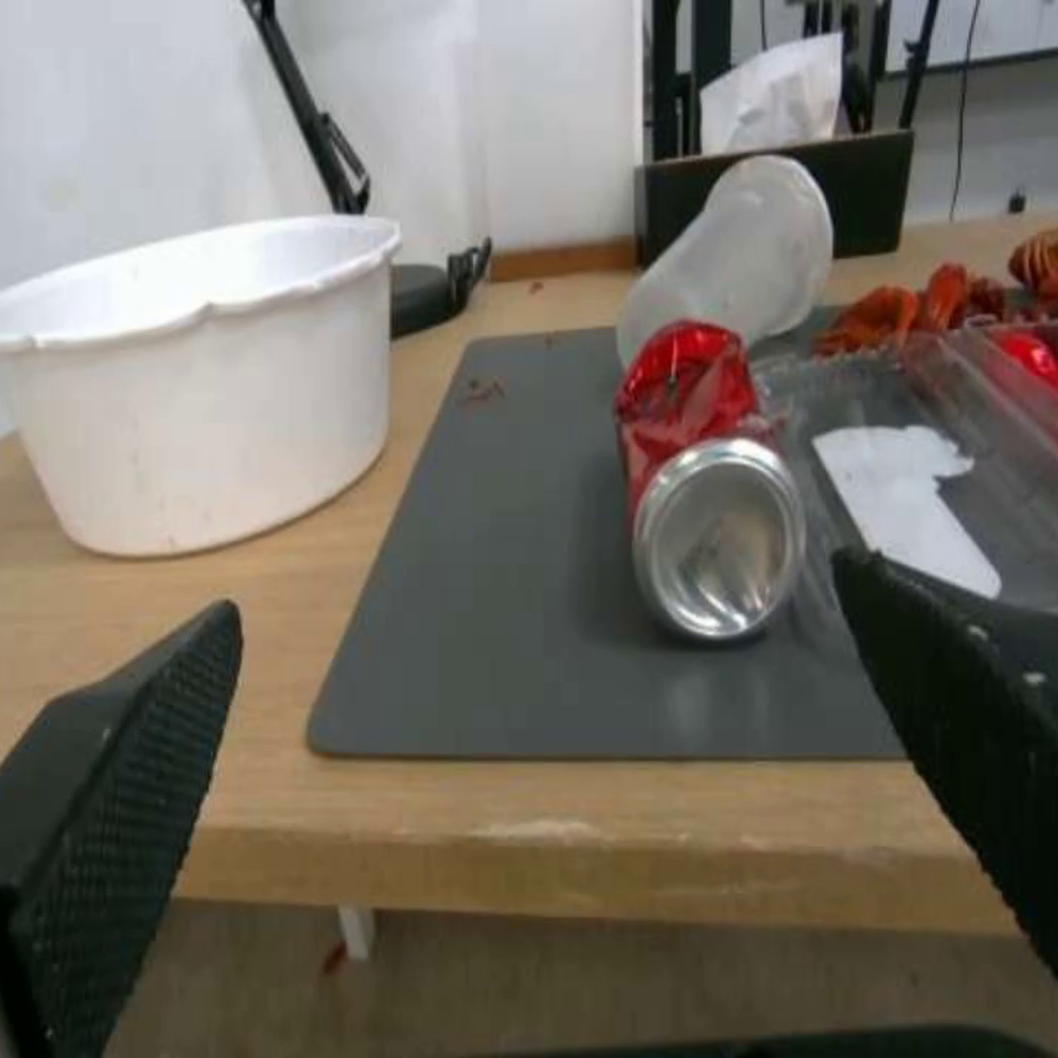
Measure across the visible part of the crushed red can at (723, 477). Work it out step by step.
Real size ≈ 5.0 cm
Edges: (627, 490), (787, 470)
Size in the image = √((787 - 627)² + (490 - 470)²) = 161 px
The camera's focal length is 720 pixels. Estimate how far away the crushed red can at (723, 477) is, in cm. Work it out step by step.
Depth = focal length × real size / size in the image = 720 × 5.0 / 161 = 22.4 cm
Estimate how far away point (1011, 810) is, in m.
0.08
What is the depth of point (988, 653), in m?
0.08
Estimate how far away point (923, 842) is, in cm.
17.8
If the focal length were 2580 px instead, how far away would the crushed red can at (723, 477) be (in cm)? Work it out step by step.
Depth = focal length × real size / size in the image = 2580 × 5.0 / 161 = 80.1 cm
